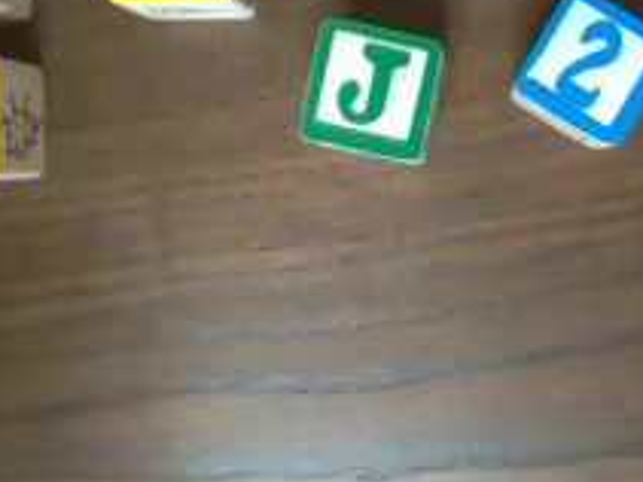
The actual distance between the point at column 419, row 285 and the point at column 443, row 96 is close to 5 cm.
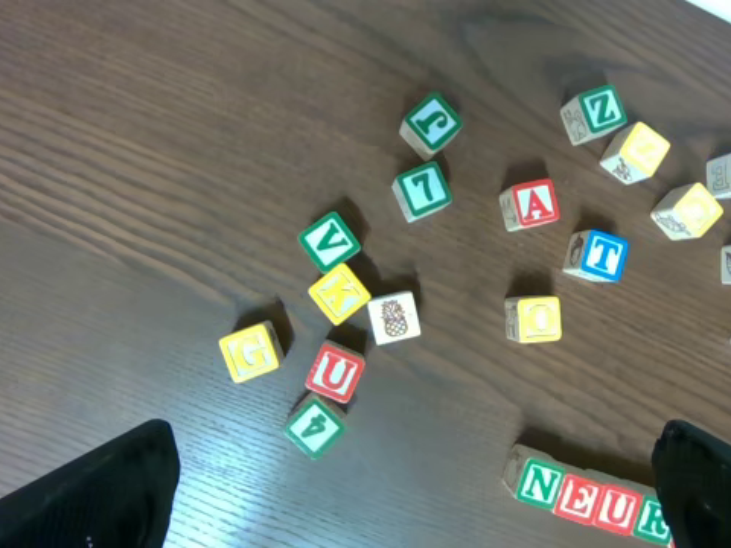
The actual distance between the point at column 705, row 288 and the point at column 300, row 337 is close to 31 cm.
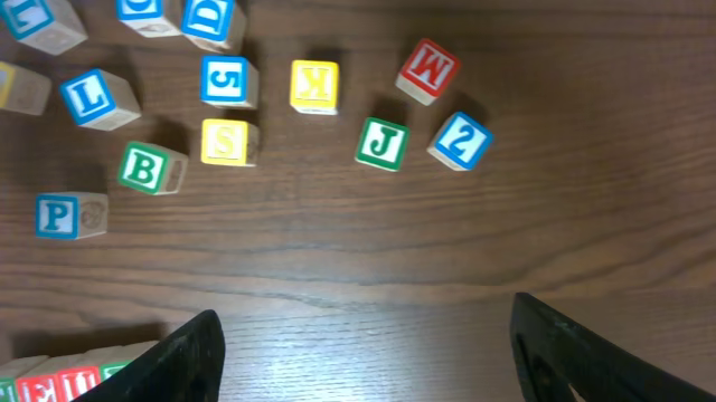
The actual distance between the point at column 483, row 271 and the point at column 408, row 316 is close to 7 cm.
